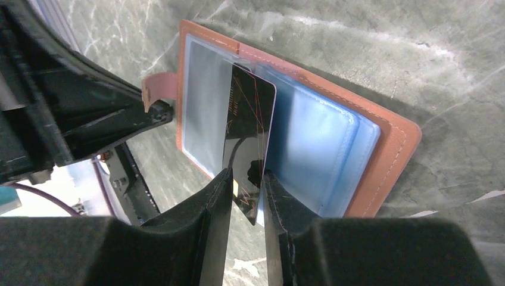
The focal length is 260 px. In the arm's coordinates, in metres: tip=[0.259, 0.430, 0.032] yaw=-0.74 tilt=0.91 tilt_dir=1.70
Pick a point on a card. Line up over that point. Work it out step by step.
Card: at (251, 102)
Where the gripper would land: (247, 174)
Offset right in the picture ≈ 0.003 m
Offset up in the picture ≈ 0.041 m
Picture right, in the arm's axes = (cos(yaw), sin(yaw)) = (cos(-0.74), sin(-0.74)) = (0.738, -0.674)
Picture up, in the arm's axes = (-sin(yaw), cos(yaw)) = (0.674, 0.738)
Move = offset right · picture right + offset up · picture up = 0.003 · (0.738, -0.674) + 0.041 · (0.674, 0.738) = (0.030, 0.028) m
New position = tip + move = (0.259, 0.430) + (0.030, 0.028) = (0.289, 0.458) m
Distance to move = √(0.030² + 0.028²) = 0.041 m
Lined up before moving (within 0.02 m)? 0.041 ≥ 0.02, so no
